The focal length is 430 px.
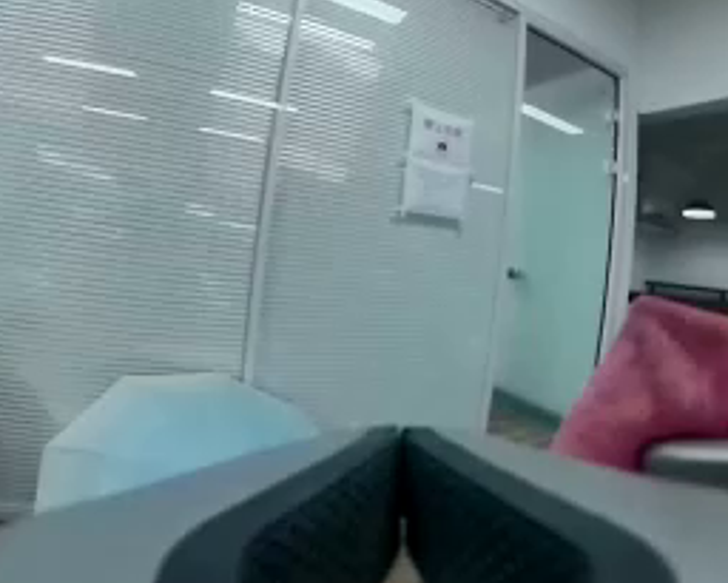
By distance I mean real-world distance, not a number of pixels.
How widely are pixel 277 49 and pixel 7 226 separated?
3.549 feet

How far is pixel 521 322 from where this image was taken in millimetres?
2664

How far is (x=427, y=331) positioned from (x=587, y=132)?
156.4 centimetres

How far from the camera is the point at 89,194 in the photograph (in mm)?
1210

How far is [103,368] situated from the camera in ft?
4.342

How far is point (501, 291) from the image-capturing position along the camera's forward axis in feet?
6.468

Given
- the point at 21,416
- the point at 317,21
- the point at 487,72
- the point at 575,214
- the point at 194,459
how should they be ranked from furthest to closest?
the point at 575,214 → the point at 487,72 → the point at 317,21 → the point at 21,416 → the point at 194,459

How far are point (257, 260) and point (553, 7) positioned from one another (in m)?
2.024

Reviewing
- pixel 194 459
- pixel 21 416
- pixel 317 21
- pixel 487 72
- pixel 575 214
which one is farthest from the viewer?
pixel 575 214

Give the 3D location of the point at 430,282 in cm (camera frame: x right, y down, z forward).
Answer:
(28.0, -3.3, 179.1)

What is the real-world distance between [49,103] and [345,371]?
4.590 feet

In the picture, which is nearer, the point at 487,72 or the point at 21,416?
the point at 21,416

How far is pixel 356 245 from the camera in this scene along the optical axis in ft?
5.325

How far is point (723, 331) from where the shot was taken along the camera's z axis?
158 millimetres

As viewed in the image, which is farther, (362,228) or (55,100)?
(362,228)

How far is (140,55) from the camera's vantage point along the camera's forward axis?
1181mm

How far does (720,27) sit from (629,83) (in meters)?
0.664

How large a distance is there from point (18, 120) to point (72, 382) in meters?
0.852

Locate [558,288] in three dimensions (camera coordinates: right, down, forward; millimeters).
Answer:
(1186, 7, 2488)

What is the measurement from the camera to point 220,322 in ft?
4.814

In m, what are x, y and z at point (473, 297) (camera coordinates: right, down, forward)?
(0.492, 0.032, 1.904)

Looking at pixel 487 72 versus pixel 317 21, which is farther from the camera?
pixel 487 72

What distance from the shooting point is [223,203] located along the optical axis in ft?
4.586
